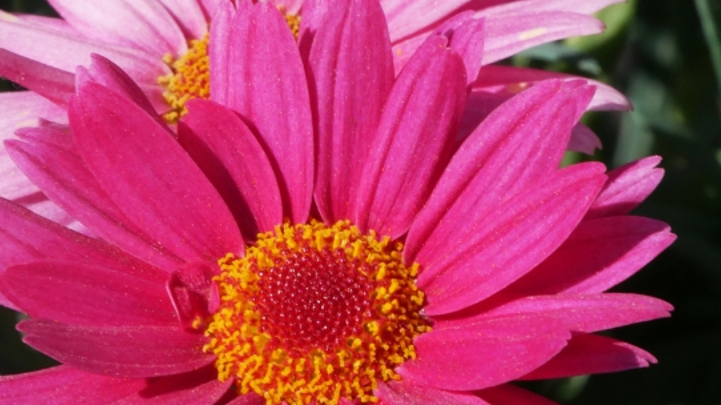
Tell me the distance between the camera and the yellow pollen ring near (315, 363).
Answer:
Around 14.0 centimetres.
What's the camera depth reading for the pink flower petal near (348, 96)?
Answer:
Around 13.6 centimetres.
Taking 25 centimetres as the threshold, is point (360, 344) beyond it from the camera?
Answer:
No.
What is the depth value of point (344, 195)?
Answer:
Around 14.4 centimetres.
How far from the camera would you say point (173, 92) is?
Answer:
Around 15.3 centimetres.
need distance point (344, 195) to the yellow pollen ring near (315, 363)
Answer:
Around 1.5 centimetres.
